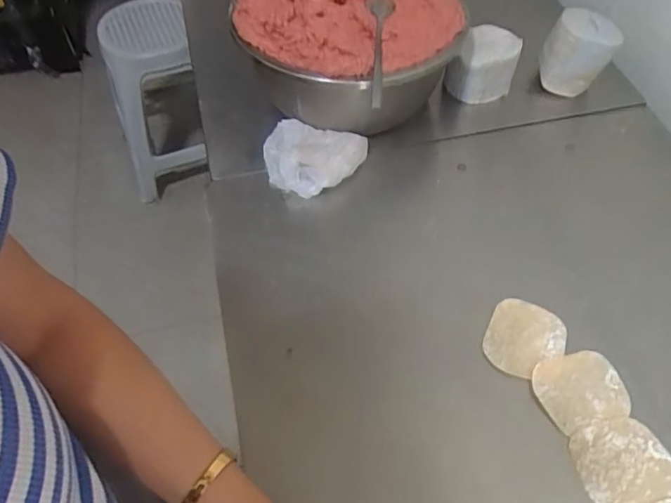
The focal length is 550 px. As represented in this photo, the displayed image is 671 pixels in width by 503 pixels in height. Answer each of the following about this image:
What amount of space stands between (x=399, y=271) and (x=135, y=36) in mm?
1182

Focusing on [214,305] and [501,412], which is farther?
[214,305]

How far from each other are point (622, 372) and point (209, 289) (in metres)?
1.233

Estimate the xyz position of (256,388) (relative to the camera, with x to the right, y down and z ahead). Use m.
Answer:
(-0.075, 0.130, 0.524)

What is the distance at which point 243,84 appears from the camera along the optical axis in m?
0.817

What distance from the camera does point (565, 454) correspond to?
1.602 feet

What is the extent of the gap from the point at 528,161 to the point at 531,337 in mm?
254

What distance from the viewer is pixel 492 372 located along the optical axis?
534 millimetres

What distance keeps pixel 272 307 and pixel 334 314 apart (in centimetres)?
6.4

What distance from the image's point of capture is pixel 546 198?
0.674 m

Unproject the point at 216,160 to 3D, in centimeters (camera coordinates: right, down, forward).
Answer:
(-15.9, -12.1, 73.9)

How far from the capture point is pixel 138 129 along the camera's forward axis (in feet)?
5.129

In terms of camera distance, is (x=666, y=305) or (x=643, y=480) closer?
(x=643, y=480)

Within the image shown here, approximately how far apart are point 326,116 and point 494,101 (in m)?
0.250

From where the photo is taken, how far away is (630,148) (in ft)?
2.321

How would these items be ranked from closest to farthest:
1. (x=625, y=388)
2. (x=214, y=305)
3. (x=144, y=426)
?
(x=144, y=426) → (x=625, y=388) → (x=214, y=305)

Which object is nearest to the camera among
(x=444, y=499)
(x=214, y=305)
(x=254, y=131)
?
(x=444, y=499)

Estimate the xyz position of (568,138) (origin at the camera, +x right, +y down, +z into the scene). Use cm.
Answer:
(30.3, -14.7, 72.1)

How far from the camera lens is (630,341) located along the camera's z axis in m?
0.561

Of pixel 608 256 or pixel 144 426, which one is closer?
pixel 144 426

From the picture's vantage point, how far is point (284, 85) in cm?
64.3

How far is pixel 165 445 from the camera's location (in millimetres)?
377

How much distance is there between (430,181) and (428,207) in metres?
0.045
